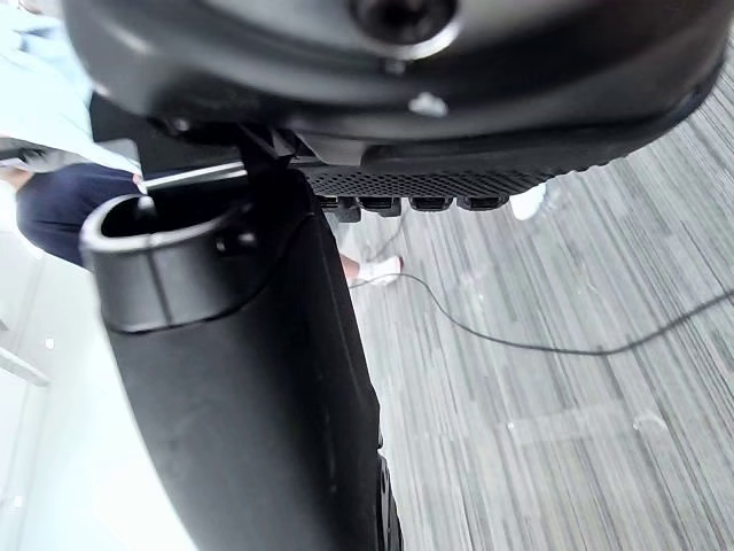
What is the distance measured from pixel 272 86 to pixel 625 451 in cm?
91.3

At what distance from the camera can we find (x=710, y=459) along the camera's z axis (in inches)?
22.11

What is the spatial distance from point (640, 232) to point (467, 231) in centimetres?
55.9

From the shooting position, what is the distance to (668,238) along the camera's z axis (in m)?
0.63

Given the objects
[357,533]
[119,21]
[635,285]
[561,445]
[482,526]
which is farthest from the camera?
[482,526]

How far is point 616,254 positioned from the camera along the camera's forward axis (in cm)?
71.8

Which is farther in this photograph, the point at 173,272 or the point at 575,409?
the point at 575,409

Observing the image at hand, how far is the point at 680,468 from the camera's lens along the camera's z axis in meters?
0.60

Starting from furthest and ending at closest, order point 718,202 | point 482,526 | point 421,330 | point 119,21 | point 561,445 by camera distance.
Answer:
point 421,330
point 482,526
point 561,445
point 718,202
point 119,21

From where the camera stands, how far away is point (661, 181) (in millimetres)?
643

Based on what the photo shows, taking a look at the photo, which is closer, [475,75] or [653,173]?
[475,75]

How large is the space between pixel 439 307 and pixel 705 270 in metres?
0.86

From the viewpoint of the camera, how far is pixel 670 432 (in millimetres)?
621

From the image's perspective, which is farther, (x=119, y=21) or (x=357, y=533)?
(x=357, y=533)

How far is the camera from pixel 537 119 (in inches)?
1.78

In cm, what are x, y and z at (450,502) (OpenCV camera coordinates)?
(27.4, 79.8, 125.1)

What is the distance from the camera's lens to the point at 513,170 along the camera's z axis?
2.51 inches

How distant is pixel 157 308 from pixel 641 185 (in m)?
0.86

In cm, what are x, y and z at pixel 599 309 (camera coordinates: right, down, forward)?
(48.7, 6.2, 75.1)

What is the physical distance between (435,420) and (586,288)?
0.89m

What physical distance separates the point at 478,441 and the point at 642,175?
90.7cm

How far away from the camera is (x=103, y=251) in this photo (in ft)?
0.13

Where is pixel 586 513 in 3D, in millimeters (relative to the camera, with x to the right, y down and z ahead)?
(480, 526, 779)
